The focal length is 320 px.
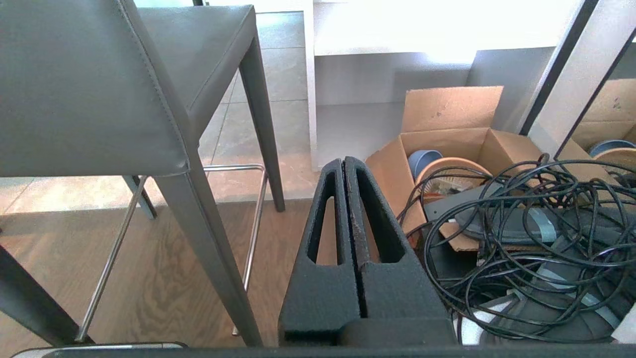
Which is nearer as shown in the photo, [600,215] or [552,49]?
[600,215]

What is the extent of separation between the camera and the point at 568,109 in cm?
72.4

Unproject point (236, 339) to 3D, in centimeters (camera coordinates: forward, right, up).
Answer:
(71.8, -19.2, -35.8)

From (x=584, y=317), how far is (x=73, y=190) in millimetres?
1351

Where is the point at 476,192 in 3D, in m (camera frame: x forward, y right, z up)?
(0.697, 0.337, -0.024)

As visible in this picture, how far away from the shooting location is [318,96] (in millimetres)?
1149

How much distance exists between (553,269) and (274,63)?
5.273 feet

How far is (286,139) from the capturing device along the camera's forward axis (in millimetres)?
1240

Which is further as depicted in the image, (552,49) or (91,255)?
(91,255)

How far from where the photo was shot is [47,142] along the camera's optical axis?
0.274 metres

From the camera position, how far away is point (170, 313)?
76.2 cm

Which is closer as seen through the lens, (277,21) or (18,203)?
(18,203)

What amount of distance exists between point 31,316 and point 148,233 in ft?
1.376

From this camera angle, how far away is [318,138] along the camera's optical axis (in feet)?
3.367

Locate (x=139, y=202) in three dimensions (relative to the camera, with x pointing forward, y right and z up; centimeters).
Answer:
(92.4, -52.9, -6.2)

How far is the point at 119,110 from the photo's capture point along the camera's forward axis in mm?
255

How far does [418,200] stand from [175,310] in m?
0.628

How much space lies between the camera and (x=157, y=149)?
0.288 metres

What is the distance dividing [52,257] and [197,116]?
86.9 centimetres

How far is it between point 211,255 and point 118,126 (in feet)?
0.683

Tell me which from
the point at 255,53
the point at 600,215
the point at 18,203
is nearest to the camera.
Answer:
the point at 600,215

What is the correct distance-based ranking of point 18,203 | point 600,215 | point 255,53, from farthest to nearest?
point 18,203
point 255,53
point 600,215

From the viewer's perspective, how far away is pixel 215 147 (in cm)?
121.6
